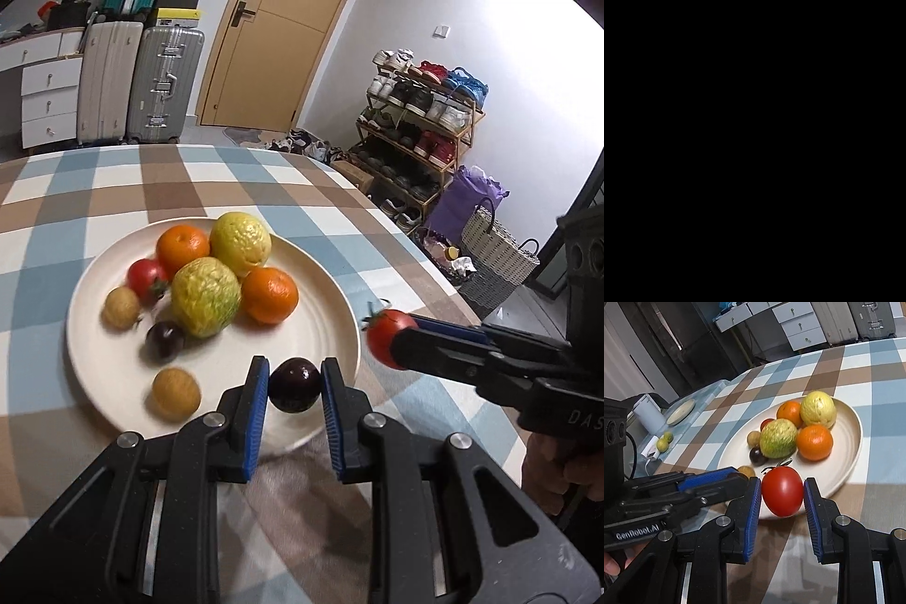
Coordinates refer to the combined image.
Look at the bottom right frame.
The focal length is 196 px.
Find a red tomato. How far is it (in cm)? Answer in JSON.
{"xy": [782, 491], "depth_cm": 11.7}
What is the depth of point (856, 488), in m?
0.185
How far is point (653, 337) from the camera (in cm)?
205.1
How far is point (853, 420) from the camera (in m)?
0.225
